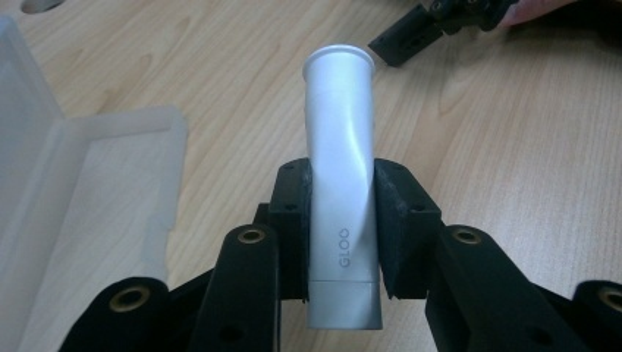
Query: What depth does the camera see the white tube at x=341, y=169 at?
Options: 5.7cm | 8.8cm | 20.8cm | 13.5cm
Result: 8.8cm
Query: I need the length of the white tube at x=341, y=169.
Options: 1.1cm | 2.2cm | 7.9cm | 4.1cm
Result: 7.9cm
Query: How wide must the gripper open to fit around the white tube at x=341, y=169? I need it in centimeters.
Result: 1.7cm.
